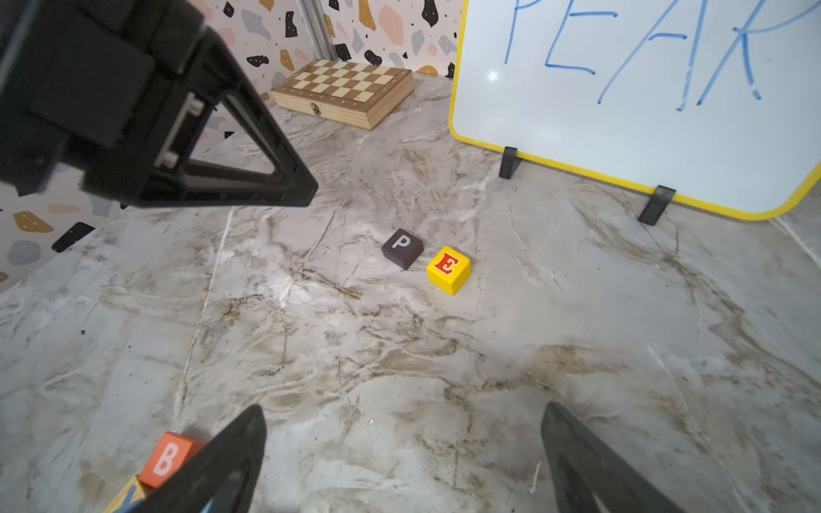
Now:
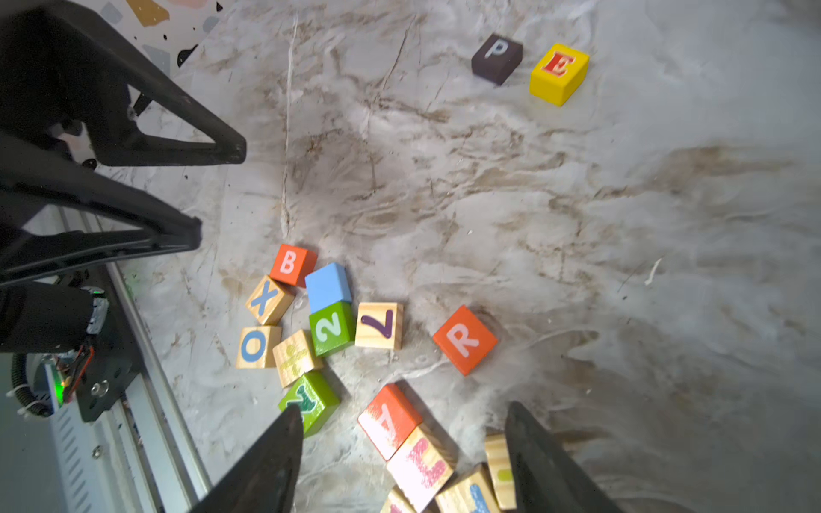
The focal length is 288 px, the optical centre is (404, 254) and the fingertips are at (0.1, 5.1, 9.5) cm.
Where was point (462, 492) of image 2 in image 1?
out of view
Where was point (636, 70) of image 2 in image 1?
[508, 270]
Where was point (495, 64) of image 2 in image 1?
[401, 252]
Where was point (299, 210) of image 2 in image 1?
[199, 384]
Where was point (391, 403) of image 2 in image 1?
out of view
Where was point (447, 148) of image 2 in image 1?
[357, 325]
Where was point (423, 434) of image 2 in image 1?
out of view
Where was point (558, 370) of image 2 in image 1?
out of view
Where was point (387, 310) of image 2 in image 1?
out of view
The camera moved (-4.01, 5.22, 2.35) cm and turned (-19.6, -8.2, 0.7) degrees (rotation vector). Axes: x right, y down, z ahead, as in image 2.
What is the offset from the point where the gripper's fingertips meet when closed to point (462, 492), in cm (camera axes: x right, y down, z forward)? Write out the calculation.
Same point in image 1: out of view, so can't triangulate
Depth ~ 15.7 cm
Right of the camera ~ 3.2 cm
Down from the camera ~ 12.1 cm
Offset = (right, down, depth) - fingertips = (3.2, 12.1, 15.7) - (0.1, 5.1, 9.5) = (3.1, 7.0, 6.2) cm
Between the fingers? no
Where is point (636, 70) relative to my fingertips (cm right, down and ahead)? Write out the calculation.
Same point in image 1: (508, 270)
Lens distortion: small, but non-square pixels can throw off triangulation
Depth ~ 21.0 cm
Right of the camera ~ 17.0 cm
Down from the camera ~ -12.5 cm
Offset = (right, down, depth) - fingertips = (17.0, -12.5, 21.0) - (0.1, 5.1, 9.5) = (16.9, -17.6, 11.5) cm
Between the fingers? no
